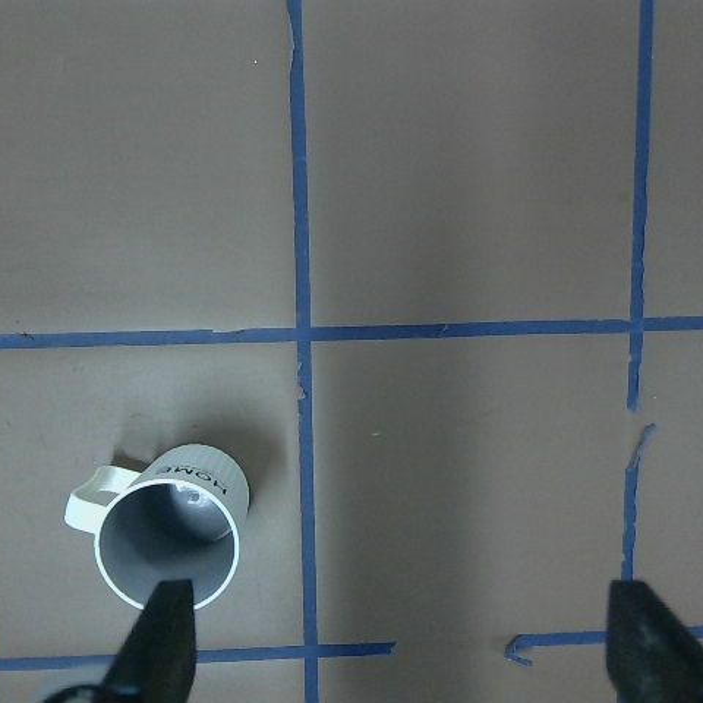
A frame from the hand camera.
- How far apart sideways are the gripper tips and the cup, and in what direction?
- 14.2 cm to the left
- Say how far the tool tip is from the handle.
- Roughly 31.0 cm
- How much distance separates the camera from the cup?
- Roughly 49.3 cm
